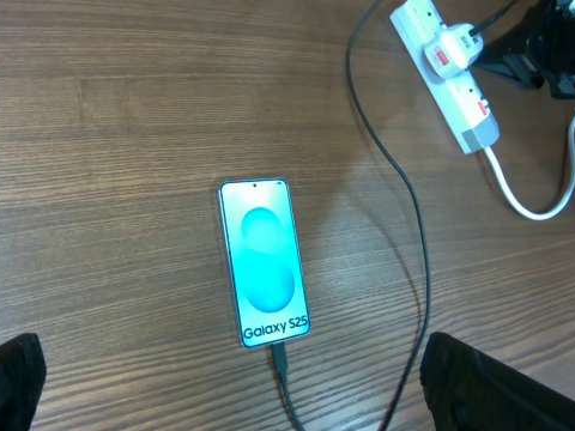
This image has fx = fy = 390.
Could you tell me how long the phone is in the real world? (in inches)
5.6 inches
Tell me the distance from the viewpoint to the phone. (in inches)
13.8 inches
